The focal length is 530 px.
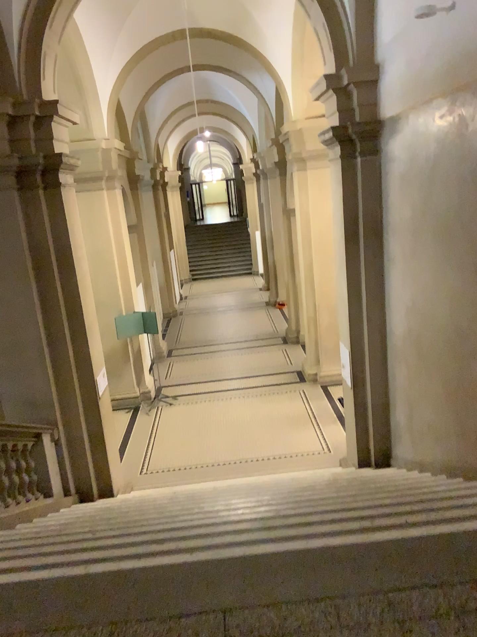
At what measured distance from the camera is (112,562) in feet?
8.09

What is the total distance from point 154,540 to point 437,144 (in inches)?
127

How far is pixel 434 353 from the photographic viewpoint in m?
4.30

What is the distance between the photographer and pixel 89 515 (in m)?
3.65

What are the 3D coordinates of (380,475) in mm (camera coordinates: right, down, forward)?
(1139, 1306, 4219)

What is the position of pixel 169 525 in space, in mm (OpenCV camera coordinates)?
(-403, 1256, 3113)

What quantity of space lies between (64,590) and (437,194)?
3.46 meters

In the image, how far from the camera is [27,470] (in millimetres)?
4750

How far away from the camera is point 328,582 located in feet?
6.69

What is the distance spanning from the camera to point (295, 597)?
199 cm

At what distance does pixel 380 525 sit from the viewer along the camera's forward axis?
97.8 inches

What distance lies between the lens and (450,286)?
394 cm

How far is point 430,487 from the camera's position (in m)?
3.36

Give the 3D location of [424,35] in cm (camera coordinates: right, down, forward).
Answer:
(135, -199, 381)

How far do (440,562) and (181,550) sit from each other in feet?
3.80

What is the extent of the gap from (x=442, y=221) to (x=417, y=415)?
177cm
